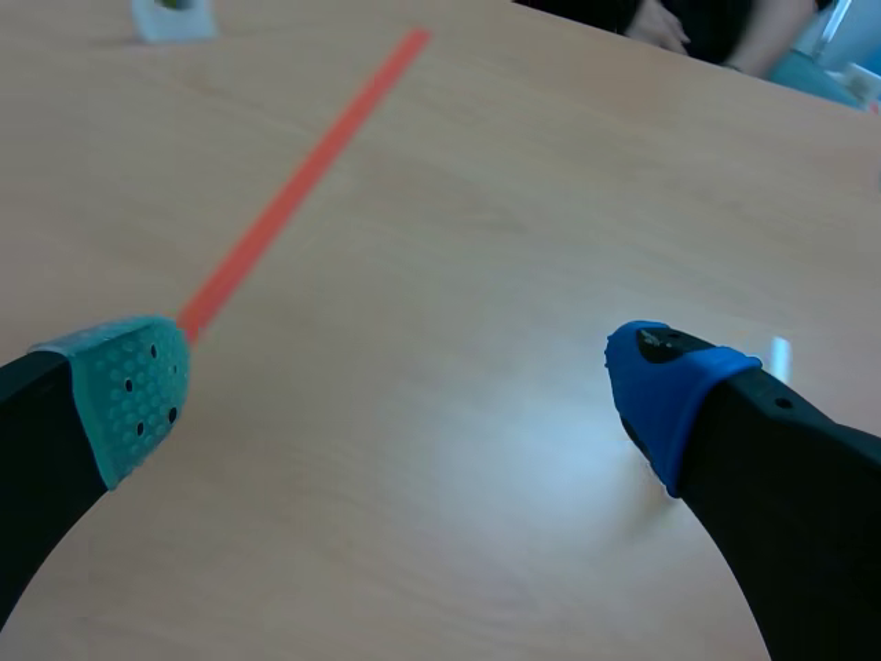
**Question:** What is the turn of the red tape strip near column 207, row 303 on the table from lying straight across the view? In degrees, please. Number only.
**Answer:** 67

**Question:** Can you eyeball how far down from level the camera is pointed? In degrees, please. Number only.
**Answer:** 60

